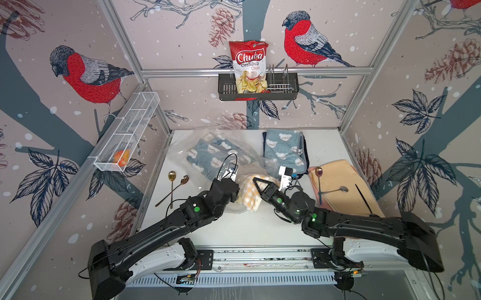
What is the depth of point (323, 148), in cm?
113.0
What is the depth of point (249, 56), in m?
0.831
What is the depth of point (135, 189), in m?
0.921
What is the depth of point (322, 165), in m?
1.032
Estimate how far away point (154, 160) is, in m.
1.136
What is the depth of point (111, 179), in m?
0.769
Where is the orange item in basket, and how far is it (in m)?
(122, 157), 0.676 m
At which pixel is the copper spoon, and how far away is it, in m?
(185, 179), 0.981 m
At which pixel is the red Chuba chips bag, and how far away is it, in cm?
(248, 56), 83.1 cm
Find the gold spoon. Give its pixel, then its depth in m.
(172, 175), 0.995 m
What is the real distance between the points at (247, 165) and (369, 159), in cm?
68.3
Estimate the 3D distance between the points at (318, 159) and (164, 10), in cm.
105.4
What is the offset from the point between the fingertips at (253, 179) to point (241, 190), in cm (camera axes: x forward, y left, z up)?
0.1, 4.6, -4.2
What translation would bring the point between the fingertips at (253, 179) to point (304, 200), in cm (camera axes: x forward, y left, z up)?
-15.3, -14.1, -3.2
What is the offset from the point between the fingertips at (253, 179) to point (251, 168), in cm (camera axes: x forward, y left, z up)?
26.1, 0.2, 0.6
